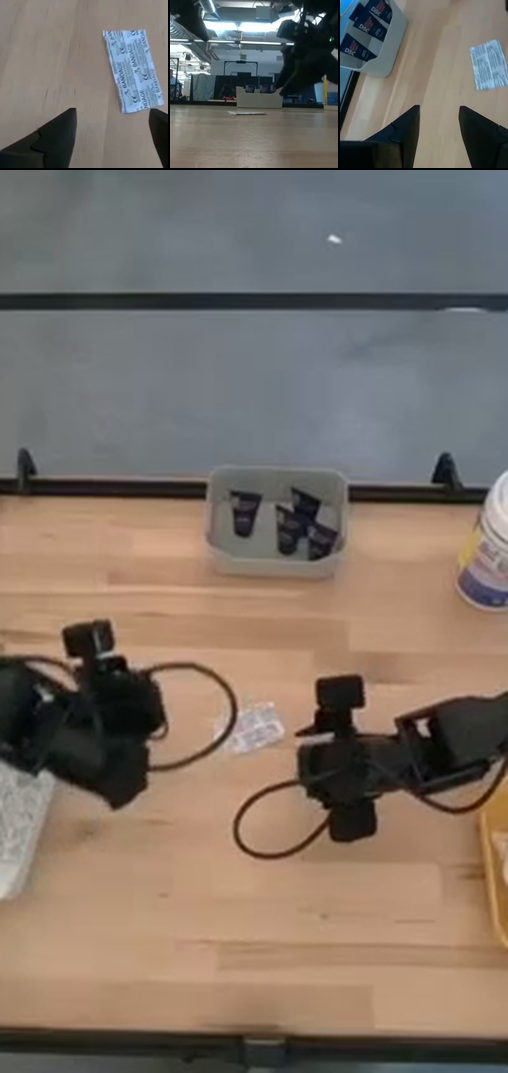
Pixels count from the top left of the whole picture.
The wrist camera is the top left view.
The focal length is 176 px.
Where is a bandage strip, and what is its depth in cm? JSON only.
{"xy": [133, 69], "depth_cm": 19.1}
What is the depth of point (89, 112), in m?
0.159
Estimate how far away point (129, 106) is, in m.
0.175
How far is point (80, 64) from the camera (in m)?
0.167
